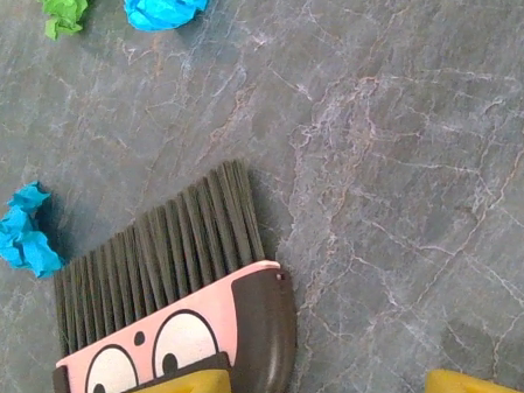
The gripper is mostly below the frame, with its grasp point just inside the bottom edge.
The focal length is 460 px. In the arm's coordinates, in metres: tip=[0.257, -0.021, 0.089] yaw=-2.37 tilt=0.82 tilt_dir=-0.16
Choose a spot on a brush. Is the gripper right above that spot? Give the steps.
Brush: pixel (182, 317)
Going straight down, the gripper lands at: (446, 354)
Gap right in the image ≈ -0.110 m
Gap up in the image ≈ 0.011 m
Image right, in the arm's axes = (cos(yaw), sin(yaw)) = (cos(-2.37), sin(-2.37)) = (-0.717, -0.697)
Image up, in the arm's axes = (-sin(yaw), cos(yaw)) = (0.697, -0.717)
Move = gap right × image right + gap up × image up = -0.110 × (-0.717, -0.697) + 0.011 × (0.697, -0.717) = (0.087, 0.069) m
Goal = tip + move = (0.257, -0.021) + (0.087, 0.069) = (0.344, 0.048) m
Length of the move = √(0.087² + 0.069²) = 0.111 m
Lined up (within 0.02 m)? 0.111 ≥ 0.02, so no
